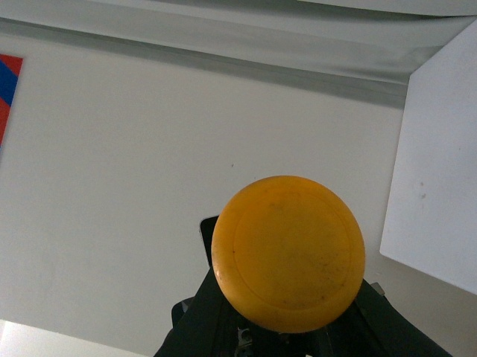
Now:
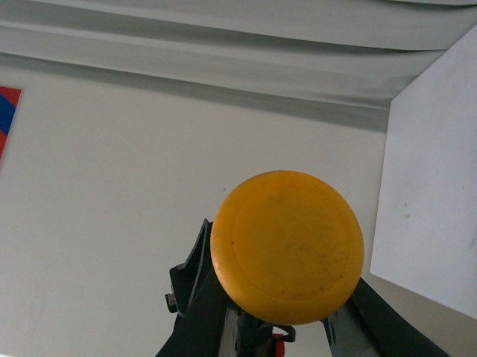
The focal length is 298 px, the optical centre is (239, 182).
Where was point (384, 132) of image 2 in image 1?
[402, 109]
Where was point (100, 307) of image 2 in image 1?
[107, 280]
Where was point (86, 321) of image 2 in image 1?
[94, 294]
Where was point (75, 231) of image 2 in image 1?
[81, 205]
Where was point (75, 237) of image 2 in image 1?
[81, 211]
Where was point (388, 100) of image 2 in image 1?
[408, 73]
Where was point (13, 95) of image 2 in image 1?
[15, 64]
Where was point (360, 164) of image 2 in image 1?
[374, 142]
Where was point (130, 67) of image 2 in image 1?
[135, 35]
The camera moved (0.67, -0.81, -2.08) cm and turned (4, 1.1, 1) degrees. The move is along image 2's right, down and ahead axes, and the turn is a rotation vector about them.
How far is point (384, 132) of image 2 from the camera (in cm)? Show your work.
In image 1: (402, 109)
Lens distortion: small
Corrected for the turn = (402, 109) rotated by (-4, -1.1, -1) degrees = (391, 129)
Parallax in x = 391 - 384 = 7 px, too small to triangulate
Estimated depth ≈ 80.8 cm
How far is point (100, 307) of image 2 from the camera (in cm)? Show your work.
In image 1: (107, 280)
Lens distortion: small
Corrected for the turn = (107, 280) rotated by (-4, -1.1, -1) degrees = (98, 307)
Parallax in x = 98 - 100 = -2 px, too small to triangulate
Estimated depth ≈ 77.3 cm
